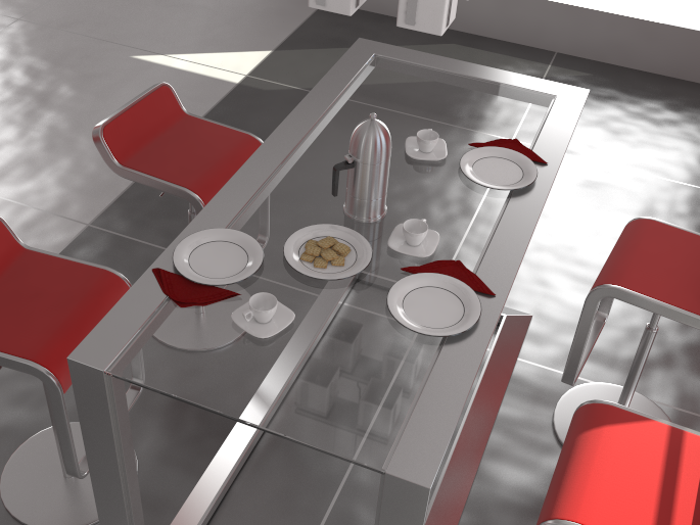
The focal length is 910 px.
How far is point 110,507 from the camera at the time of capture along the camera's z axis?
2188mm

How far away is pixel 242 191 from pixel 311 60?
290cm

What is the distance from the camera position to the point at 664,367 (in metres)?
3.39

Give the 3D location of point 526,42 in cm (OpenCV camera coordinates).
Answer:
(105, -131, 541)

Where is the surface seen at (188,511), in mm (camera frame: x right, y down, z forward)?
(-492, 757, 2754)

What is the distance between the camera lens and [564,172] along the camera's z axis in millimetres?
4382

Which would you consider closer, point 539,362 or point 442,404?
point 442,404

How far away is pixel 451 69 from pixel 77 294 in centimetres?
140

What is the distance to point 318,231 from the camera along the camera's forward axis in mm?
2253

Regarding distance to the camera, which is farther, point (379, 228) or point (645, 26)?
point (645, 26)

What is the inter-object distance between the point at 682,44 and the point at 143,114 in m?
3.36

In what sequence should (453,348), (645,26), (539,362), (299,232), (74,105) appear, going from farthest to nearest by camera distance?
(645,26), (74,105), (539,362), (299,232), (453,348)

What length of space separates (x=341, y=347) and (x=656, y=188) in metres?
2.83

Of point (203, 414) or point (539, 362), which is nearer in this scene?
point (203, 414)

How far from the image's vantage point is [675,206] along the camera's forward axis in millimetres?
4209

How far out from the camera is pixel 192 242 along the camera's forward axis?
219 cm

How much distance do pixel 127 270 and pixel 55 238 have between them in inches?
14.9

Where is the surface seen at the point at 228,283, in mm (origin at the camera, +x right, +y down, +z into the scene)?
(-279, 48, 2075)

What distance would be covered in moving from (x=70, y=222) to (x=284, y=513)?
173 cm

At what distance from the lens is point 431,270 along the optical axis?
2173mm

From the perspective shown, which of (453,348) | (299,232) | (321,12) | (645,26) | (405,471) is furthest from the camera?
(321,12)

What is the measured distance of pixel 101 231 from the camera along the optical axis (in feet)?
12.5

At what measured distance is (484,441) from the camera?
120 inches
